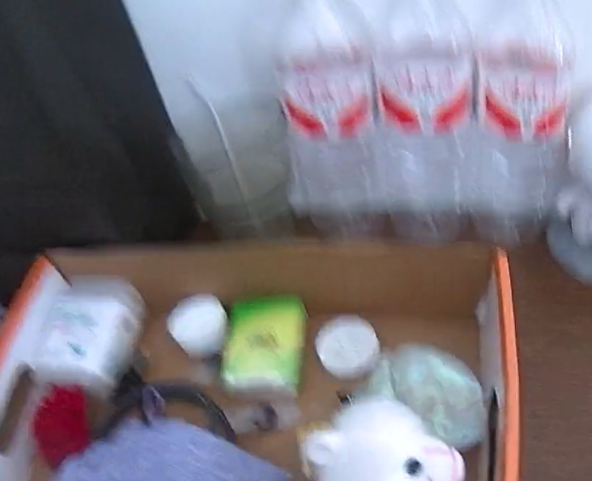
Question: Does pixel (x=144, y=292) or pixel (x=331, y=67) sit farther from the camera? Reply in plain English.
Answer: Pixel (x=144, y=292) lies farther out.

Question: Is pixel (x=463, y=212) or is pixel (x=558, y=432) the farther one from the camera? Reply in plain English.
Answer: It's pixel (x=463, y=212).

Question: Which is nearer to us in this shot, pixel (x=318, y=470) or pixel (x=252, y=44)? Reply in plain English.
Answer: Pixel (x=318, y=470) is closest.

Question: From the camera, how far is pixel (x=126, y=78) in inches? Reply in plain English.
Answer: About 14.8 inches.

